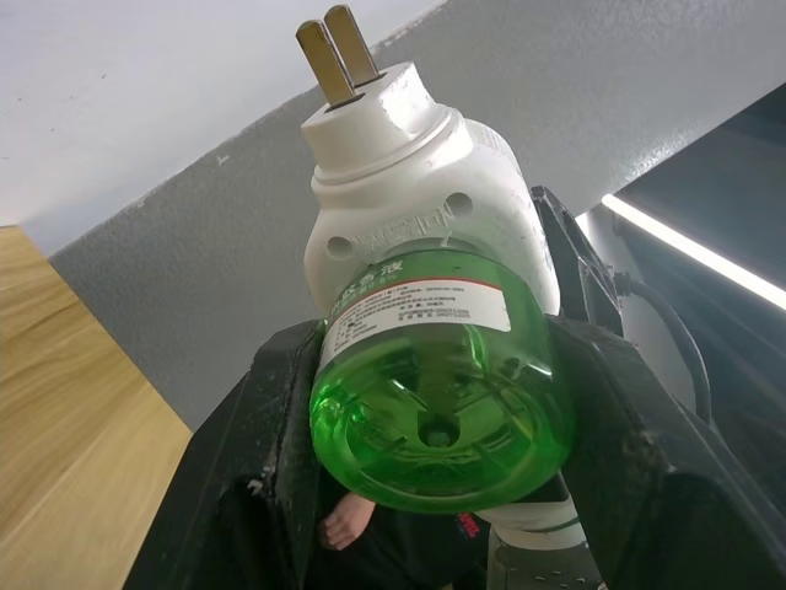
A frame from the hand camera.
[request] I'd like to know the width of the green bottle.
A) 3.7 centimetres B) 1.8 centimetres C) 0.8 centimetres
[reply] A)
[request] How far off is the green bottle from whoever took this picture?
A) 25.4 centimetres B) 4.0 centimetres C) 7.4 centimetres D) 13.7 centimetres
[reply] C)
